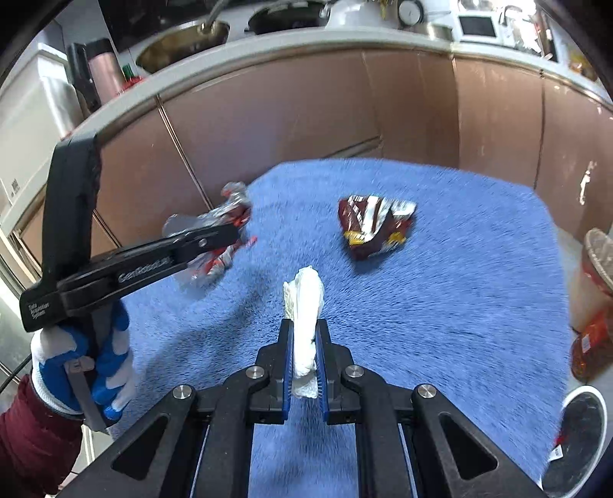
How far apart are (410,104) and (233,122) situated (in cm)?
62.3

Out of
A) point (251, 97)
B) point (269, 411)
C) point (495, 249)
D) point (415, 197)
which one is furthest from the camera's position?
point (251, 97)

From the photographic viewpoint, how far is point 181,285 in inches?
12.24

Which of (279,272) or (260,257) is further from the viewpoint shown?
(260,257)

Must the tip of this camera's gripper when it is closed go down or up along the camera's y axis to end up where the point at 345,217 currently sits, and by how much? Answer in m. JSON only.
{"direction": "up", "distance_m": 0.092}

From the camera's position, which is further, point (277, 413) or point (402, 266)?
point (402, 266)

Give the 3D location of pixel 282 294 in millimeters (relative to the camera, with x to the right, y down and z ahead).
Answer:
(-22, 29, 250)

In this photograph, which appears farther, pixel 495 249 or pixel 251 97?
pixel 251 97

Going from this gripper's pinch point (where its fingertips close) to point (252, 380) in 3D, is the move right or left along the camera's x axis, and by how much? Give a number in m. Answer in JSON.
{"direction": "left", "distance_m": 0.018}

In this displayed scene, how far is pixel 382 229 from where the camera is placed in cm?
23.0

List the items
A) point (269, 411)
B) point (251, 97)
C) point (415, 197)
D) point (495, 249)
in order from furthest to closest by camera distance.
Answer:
point (251, 97) → point (415, 197) → point (495, 249) → point (269, 411)

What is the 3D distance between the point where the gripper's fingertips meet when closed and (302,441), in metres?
0.09

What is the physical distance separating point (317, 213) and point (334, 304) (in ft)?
0.54

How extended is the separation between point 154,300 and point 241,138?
40.3cm

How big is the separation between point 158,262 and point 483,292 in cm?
26.0

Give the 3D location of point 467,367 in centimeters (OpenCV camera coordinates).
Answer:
(12.9, 7.9, 13.8)

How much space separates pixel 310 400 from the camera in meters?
0.16

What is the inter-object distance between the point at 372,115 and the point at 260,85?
14.25 inches

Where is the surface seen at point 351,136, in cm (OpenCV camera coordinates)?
(14.5, -38.7, 61.1)

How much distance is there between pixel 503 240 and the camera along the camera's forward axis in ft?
0.67

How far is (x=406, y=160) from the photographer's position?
2.514 ft

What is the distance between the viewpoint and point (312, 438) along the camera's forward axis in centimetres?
14.0

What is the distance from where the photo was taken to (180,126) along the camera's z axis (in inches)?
15.53

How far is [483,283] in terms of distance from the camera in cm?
18.1

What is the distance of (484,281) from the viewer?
183 mm

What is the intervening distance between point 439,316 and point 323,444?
14.1 cm

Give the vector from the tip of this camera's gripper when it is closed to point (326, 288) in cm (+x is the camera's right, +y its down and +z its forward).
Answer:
(2.3, -1.4, 10.9)
